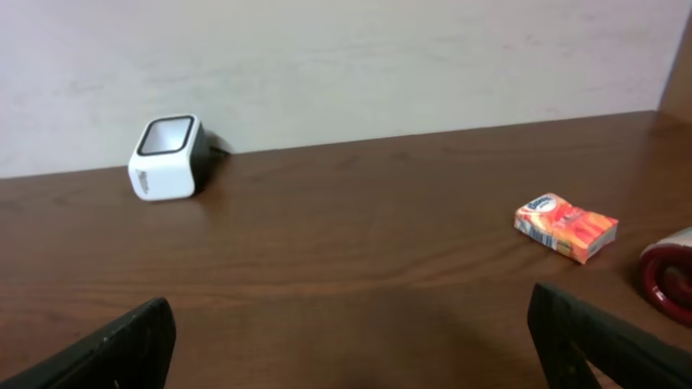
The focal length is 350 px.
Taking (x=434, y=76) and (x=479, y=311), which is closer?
(x=479, y=311)

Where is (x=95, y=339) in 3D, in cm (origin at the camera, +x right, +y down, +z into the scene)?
(-5.0, 3.0, 7.0)

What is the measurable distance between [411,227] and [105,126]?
539 mm

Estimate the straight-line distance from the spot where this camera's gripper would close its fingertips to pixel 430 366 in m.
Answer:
0.199

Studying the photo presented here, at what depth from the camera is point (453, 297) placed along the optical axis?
12.25 inches

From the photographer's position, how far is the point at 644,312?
0.279 metres

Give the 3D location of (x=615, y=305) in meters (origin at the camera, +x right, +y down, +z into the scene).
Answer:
(0.226, 0.093, 0.287)

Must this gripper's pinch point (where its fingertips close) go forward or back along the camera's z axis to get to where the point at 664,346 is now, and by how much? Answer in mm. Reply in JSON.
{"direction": "back", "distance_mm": 33}

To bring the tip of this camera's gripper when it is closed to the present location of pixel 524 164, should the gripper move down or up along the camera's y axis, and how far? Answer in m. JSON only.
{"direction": "up", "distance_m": 0.076}

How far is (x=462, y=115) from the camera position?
615mm

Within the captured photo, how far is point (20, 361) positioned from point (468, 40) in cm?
66.3

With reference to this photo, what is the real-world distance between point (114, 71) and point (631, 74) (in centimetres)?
85.2

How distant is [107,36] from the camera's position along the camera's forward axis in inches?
20.38

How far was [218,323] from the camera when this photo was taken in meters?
0.312

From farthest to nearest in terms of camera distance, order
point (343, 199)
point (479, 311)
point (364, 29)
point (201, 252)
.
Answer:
1. point (364, 29)
2. point (343, 199)
3. point (201, 252)
4. point (479, 311)

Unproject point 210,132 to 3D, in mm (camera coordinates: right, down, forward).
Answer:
(-230, -106, 608)

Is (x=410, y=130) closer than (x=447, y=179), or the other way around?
(x=447, y=179)

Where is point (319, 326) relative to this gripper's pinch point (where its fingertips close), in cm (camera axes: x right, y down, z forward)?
(-2.0, 7.9, 20.4)

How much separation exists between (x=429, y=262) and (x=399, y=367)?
0.120m

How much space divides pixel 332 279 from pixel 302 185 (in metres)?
0.203

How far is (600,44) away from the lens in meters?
0.564

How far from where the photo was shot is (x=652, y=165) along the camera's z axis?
0.465m

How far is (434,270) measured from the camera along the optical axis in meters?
0.342

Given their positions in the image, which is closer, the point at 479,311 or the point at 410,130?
the point at 479,311

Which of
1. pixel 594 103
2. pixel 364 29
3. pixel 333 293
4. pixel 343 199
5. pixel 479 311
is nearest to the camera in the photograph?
pixel 479 311

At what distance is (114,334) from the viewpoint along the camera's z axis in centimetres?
7.3

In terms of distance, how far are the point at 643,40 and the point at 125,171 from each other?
90.6cm
